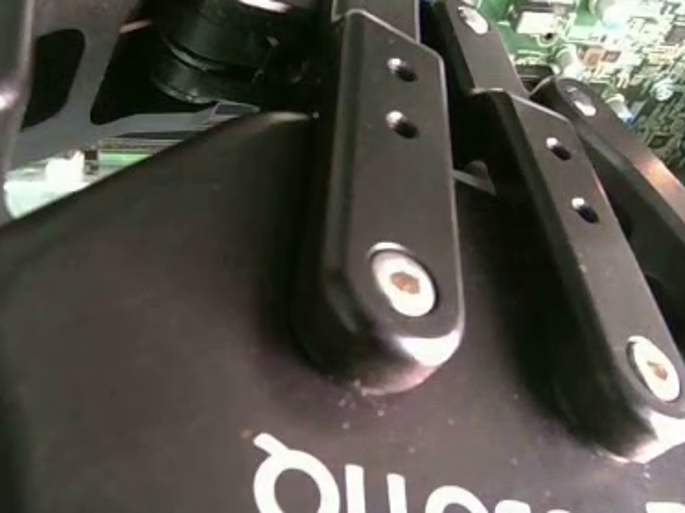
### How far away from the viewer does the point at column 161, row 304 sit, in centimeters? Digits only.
7.1

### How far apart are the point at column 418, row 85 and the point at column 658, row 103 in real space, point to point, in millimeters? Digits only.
175

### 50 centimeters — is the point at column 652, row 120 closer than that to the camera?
Yep

